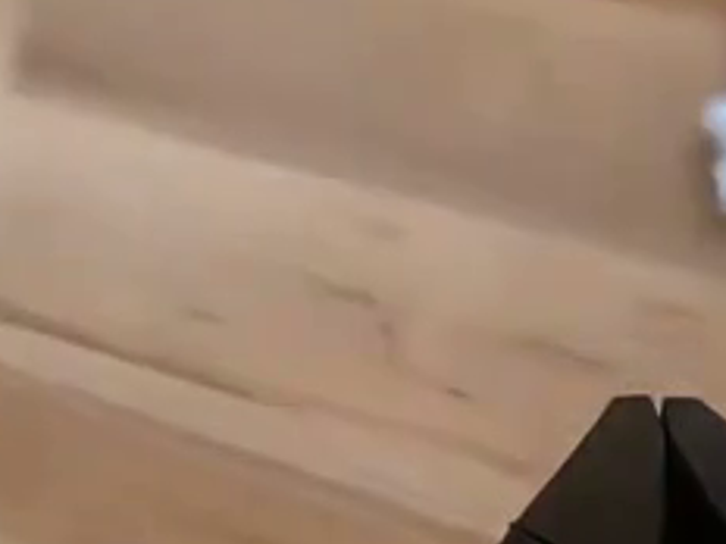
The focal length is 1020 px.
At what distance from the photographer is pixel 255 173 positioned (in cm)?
20.4

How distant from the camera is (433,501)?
19.4cm

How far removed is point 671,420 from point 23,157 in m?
0.166

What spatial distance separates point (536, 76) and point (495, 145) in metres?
0.014

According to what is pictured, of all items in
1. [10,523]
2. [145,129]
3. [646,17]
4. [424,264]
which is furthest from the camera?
[10,523]

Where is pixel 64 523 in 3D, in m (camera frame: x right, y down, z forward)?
(-0.060, 0.052, 0.228)

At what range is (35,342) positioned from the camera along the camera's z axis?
0.227 metres

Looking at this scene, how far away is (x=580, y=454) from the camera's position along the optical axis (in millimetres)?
87

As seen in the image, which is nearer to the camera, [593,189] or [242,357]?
[593,189]

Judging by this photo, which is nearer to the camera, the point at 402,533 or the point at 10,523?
the point at 402,533

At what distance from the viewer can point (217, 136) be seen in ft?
0.677

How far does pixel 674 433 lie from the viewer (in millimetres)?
90

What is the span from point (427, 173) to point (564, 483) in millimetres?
115

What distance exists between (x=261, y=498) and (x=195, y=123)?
7.5cm

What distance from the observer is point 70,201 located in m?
0.221

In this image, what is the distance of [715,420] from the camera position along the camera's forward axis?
0.311 feet

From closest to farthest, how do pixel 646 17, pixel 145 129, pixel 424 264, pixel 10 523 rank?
pixel 646 17 < pixel 424 264 < pixel 145 129 < pixel 10 523

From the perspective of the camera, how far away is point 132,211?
8.47 inches

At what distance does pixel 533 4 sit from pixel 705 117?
0.121 ft

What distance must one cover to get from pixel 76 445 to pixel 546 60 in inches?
4.92

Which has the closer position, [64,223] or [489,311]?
[489,311]

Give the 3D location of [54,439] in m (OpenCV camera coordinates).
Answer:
(-0.062, 0.035, 0.227)

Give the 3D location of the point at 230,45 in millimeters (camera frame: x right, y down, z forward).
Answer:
(-24, -44, 204)
